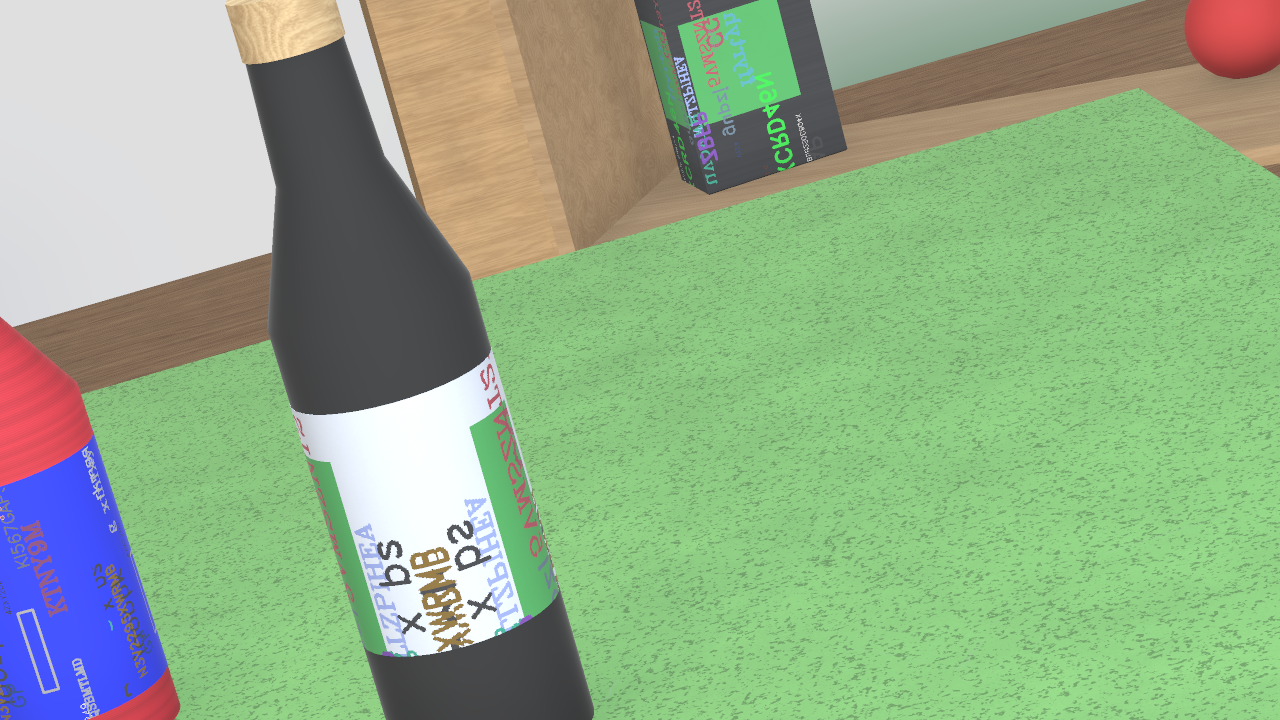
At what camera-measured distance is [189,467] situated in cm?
142.7

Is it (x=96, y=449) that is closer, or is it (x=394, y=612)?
(x=394, y=612)

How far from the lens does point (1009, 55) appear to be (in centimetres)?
523.3

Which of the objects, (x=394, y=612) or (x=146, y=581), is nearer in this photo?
(x=394, y=612)

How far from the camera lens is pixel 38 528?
3.632 ft

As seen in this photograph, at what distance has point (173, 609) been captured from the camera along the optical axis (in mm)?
1257

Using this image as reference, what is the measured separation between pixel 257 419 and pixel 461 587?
46.8cm

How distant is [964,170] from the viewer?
5.107ft

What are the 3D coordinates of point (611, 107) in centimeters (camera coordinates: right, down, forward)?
(-1.9, -16.4, 232.8)

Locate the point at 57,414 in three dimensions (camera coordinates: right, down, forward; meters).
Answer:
(-0.181, 0.017, 1.110)

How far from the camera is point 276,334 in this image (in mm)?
1010

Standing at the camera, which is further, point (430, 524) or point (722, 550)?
point (722, 550)

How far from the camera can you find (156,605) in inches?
49.87

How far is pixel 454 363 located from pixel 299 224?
0.191ft

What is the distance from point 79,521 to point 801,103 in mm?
1254

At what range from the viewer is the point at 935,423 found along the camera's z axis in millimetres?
1233

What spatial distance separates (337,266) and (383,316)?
0.75 inches
